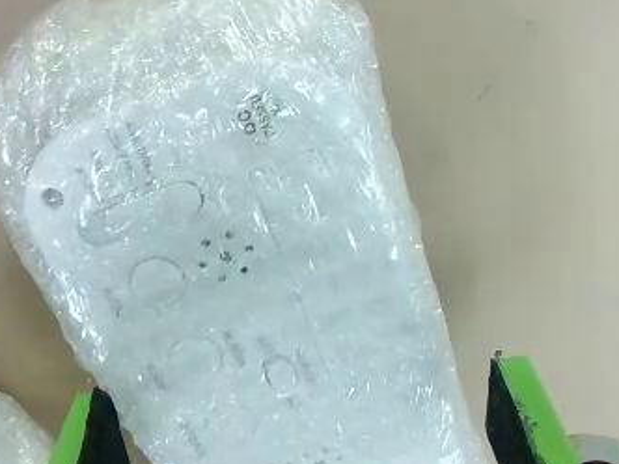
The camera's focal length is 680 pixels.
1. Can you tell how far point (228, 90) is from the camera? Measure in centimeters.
11.8 centimeters.
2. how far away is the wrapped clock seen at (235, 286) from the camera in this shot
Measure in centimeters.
13.5 centimeters.
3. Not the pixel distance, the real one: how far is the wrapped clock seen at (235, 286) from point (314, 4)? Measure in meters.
0.057 meters.
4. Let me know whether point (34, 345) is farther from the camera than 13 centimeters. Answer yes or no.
Yes.
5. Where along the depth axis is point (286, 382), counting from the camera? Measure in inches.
5.8 inches.
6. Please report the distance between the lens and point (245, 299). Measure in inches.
5.4 inches.
